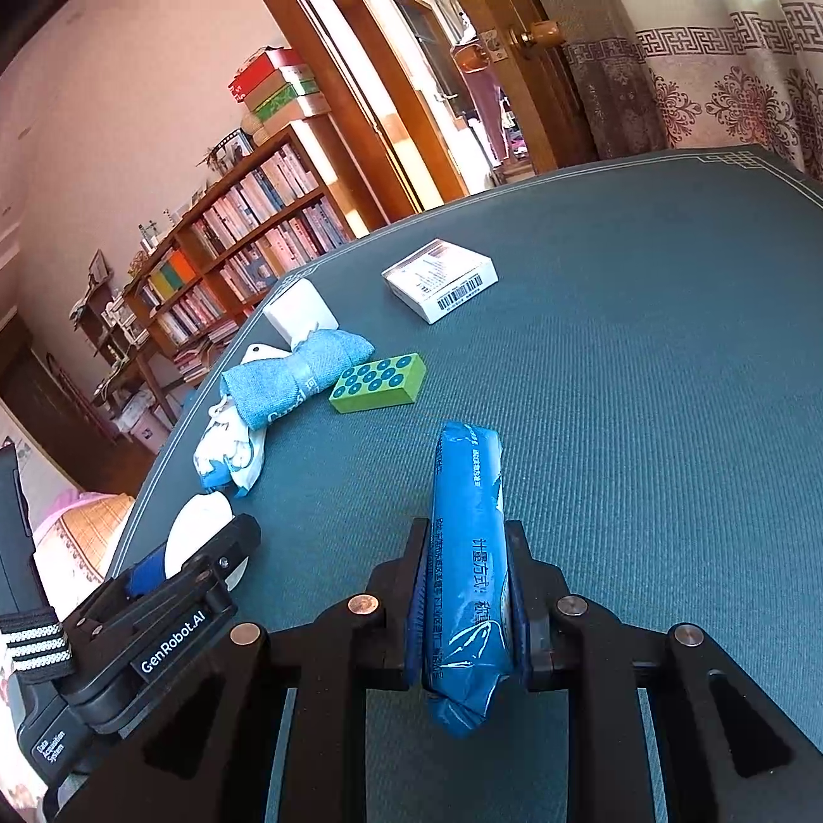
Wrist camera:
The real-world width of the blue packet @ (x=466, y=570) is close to nineteen millimetres.
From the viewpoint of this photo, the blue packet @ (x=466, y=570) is ninety millimetres away.
